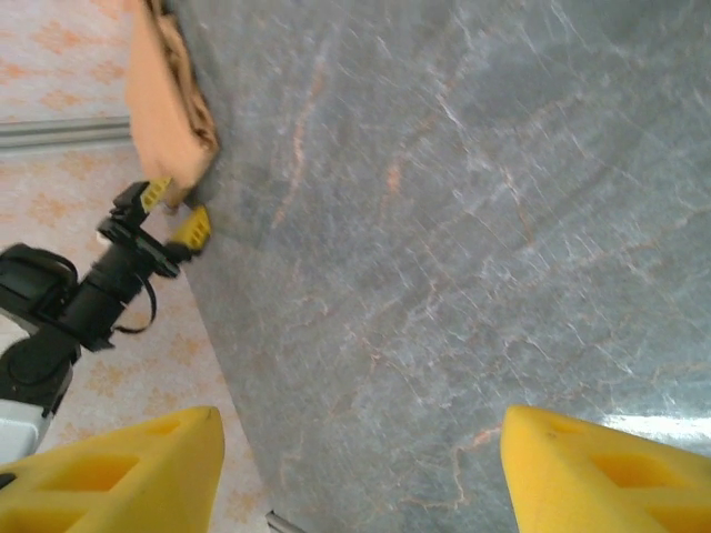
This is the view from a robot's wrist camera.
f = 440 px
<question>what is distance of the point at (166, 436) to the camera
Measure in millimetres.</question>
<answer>75 millimetres</answer>
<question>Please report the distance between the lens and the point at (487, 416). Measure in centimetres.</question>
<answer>27.6 centimetres</answer>
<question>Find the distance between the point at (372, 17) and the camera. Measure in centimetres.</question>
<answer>26.0 centimetres</answer>
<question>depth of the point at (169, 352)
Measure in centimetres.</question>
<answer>72.4 centimetres</answer>
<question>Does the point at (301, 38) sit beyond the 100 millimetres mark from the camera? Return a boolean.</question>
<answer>true</answer>
